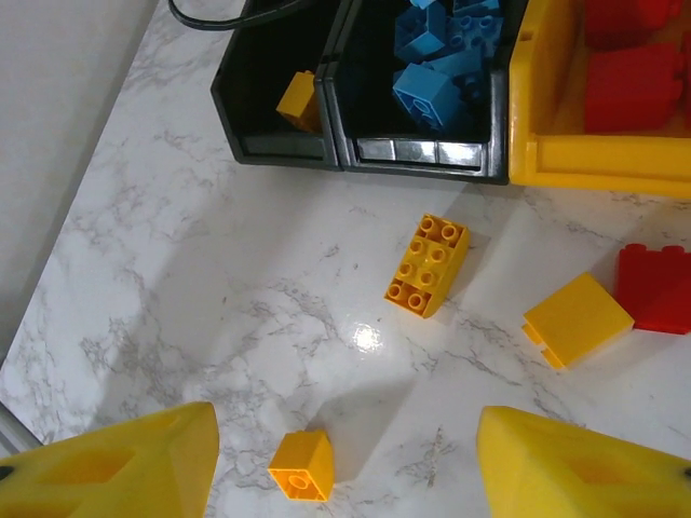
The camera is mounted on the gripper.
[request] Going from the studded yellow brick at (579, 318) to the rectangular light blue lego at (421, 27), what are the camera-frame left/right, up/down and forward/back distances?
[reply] left by 60 millimetres, up by 195 millimetres, forward by 93 millimetres
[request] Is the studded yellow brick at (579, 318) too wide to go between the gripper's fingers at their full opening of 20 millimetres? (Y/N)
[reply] Y
